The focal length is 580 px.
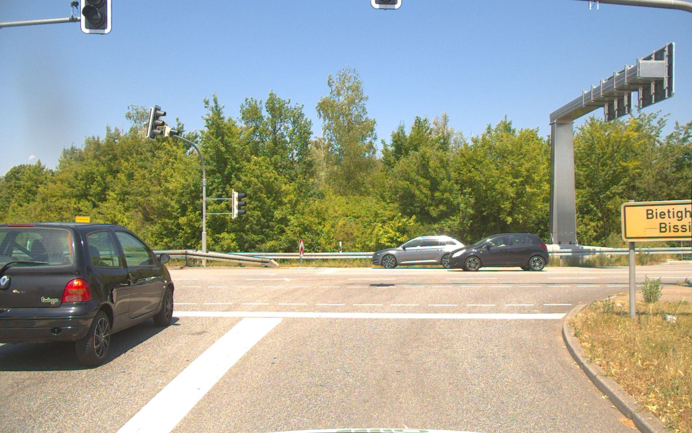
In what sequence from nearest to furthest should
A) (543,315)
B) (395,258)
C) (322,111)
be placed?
1. (543,315)
2. (395,258)
3. (322,111)

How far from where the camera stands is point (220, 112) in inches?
1486

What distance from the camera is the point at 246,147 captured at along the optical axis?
135ft

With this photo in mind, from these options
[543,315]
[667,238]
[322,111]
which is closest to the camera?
[667,238]

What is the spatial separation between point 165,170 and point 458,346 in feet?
121

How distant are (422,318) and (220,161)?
3084 cm

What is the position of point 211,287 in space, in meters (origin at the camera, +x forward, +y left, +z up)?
(14.19, 3.41, -1.74)

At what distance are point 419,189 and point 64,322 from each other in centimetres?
2831

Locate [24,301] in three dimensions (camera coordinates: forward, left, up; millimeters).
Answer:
(5703, 3207, -827)

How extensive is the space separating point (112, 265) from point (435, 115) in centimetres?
6108

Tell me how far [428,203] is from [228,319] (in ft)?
81.7

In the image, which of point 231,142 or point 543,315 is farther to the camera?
point 231,142

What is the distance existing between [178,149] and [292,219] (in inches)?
604

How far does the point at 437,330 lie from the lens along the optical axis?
7946 millimetres

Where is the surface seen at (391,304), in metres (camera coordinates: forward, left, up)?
(10.52, -0.72, -1.57)

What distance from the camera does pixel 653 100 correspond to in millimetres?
24050

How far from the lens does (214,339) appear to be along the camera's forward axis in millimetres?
7167

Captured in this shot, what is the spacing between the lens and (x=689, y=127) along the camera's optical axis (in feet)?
121

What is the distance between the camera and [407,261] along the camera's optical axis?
28000mm

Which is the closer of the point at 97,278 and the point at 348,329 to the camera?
the point at 97,278

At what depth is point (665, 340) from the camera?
19.6ft

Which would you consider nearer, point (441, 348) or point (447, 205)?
point (441, 348)

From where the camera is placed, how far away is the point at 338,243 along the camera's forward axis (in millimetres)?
34572
